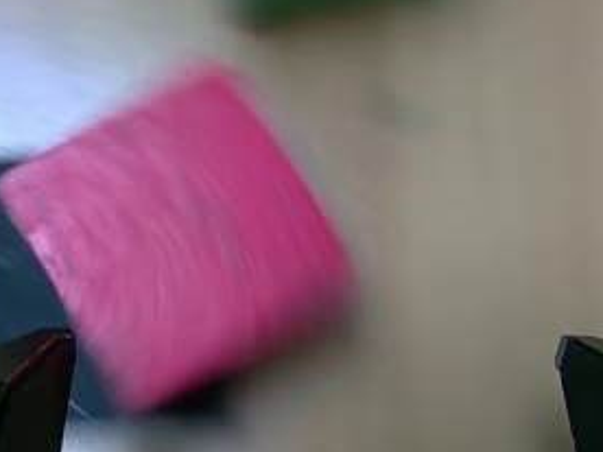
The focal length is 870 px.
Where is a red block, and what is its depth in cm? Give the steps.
Pixel: (178, 256)
Opposite edges: (111, 114), (252, 363)
Span in the image = √((252 - 111)² + (363 - 114)²) = 286 px
True span ≈ 4.4 cm
Distance from the camera = focal length × true span / span in the image = 870 × 4.4 / 286 = 13.4 cm
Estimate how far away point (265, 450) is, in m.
0.163
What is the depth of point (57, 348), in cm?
12.0
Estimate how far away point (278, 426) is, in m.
0.164
